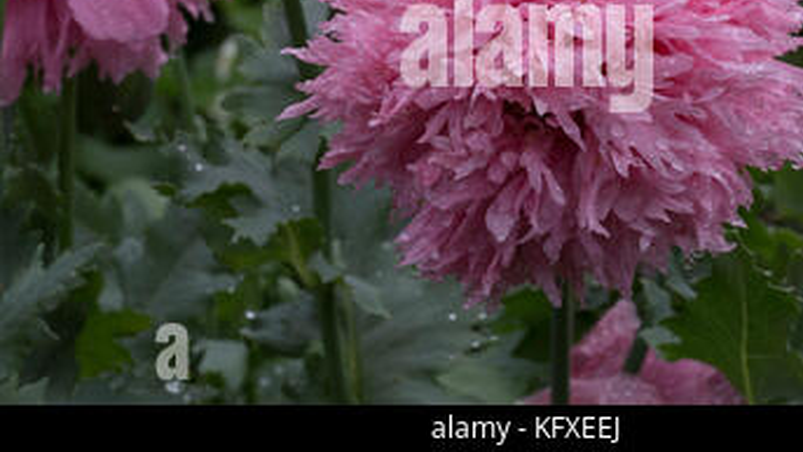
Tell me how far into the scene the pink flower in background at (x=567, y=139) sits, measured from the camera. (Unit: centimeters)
Roughly 43.4 cm.
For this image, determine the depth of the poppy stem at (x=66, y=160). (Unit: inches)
Roughly 22.1 in.
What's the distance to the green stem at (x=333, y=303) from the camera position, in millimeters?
Roughly 561 mm.
